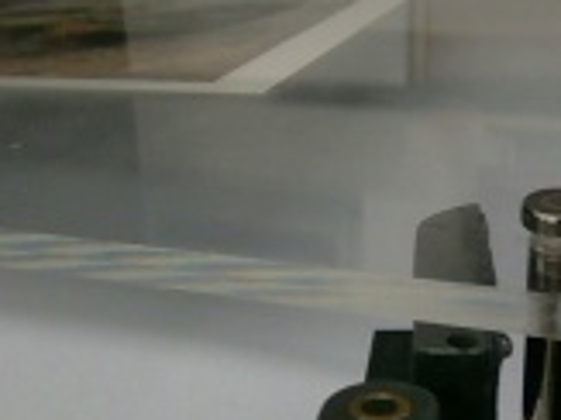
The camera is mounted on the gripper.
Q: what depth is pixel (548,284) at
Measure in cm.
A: 7.6 cm
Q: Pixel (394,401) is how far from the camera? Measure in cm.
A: 7.0 cm
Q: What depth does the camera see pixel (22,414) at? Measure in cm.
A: 18.1 cm
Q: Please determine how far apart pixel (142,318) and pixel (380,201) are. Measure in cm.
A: 7.3 cm
